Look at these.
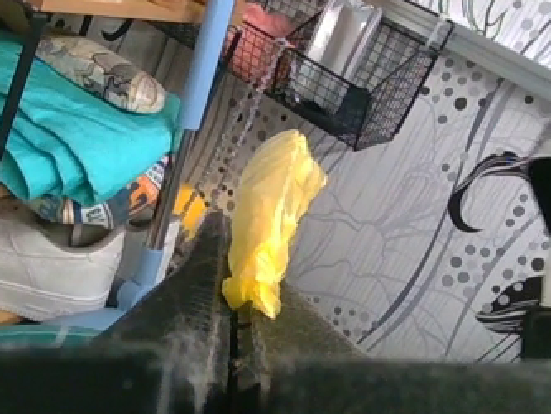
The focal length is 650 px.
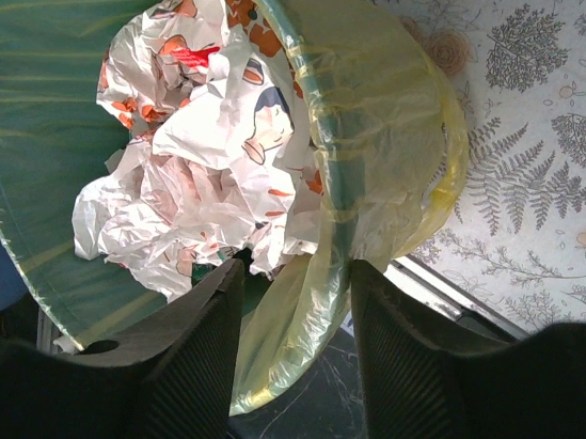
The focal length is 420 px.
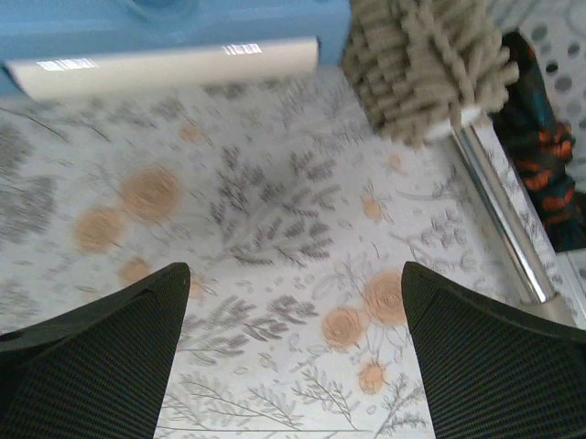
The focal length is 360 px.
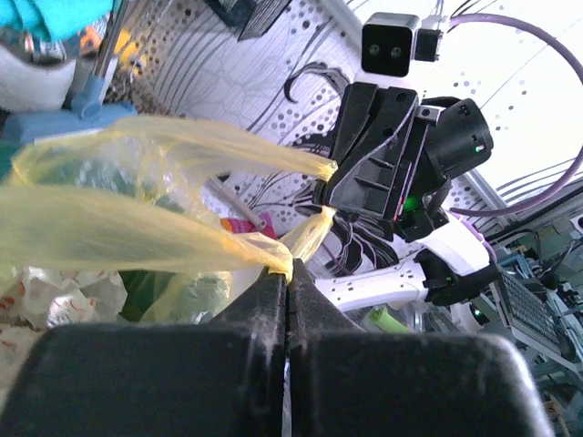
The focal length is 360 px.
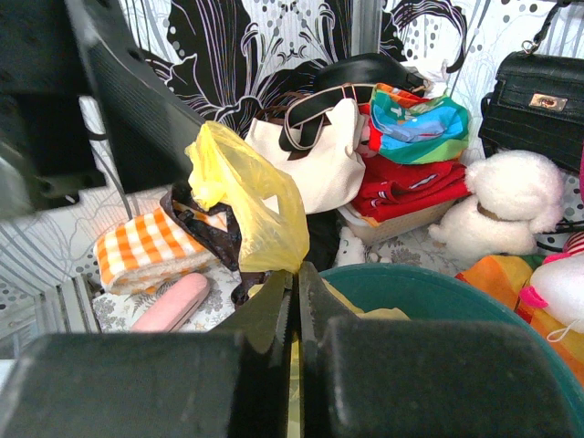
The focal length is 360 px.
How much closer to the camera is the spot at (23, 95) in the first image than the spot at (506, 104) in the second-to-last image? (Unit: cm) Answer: 15.6
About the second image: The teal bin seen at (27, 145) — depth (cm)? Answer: 26.7
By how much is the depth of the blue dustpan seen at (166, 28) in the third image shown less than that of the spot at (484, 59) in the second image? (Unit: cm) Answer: 12.9
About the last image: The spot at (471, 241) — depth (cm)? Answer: 59.8
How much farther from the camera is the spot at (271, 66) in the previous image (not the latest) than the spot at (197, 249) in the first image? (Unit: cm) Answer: 64.8
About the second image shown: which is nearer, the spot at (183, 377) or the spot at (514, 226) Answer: spot at (183, 377)
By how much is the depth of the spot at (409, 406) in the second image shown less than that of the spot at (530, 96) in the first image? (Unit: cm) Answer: 67.9
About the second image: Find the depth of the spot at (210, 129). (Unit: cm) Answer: 17.3
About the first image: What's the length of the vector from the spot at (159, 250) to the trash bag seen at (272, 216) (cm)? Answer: 57.8
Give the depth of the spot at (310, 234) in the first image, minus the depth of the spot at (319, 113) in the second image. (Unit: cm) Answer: 80.8
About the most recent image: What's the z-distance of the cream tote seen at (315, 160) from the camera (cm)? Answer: 65.6
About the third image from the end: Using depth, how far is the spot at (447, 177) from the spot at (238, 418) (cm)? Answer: 23.8
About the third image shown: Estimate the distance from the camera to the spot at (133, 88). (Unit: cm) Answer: 25.2
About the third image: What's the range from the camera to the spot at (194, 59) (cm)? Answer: 23.5
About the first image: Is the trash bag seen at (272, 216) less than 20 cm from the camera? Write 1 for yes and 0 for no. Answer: 1
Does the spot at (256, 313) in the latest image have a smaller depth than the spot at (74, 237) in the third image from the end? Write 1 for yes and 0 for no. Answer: 1
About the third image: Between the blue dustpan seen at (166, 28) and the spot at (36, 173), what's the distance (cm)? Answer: 13.4
